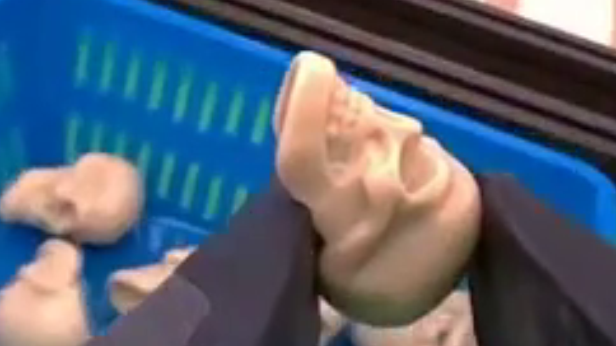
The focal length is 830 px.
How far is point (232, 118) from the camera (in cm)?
20.5
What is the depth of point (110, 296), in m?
0.188
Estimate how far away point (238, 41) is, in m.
0.201
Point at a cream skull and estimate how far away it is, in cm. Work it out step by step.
Position in the image: (388, 189)
Endpoints: (276, 113), (449, 286)
Size in pixels = sqrt((449 - 276)**2 + (286 - 113)**2) = 245 px
Physical size ~ 2.9 cm
Distance = focal length * physical size / size in pixels = 830 * 2.9 / 245 = 9.8 cm
